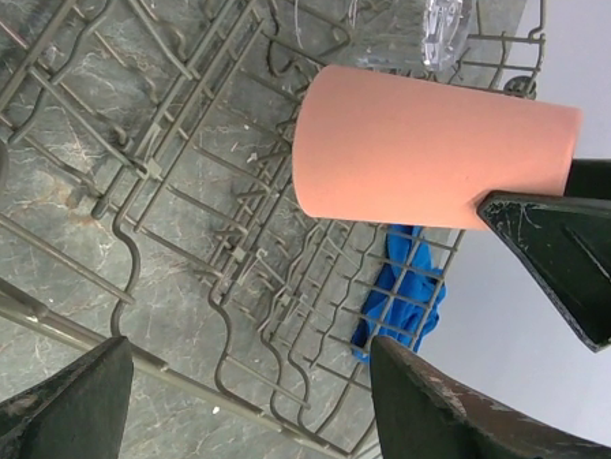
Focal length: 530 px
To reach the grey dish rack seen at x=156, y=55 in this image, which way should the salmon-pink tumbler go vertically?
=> up
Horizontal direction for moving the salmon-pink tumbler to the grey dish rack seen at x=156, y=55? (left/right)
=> left
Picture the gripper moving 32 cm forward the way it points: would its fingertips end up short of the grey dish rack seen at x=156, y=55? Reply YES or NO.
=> NO
